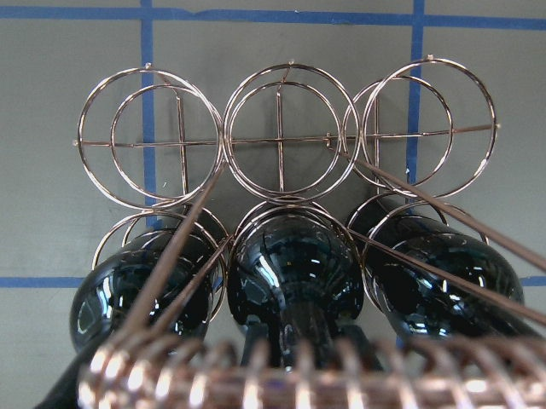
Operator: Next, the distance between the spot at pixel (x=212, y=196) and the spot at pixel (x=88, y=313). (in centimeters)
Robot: 17.9 cm.
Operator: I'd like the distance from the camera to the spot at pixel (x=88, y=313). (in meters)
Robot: 0.196 m.
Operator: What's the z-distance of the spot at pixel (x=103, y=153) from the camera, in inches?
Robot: 13.8 in.
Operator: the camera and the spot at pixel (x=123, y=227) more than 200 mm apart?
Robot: Yep.
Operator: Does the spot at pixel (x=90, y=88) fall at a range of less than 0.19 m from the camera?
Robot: Nope.
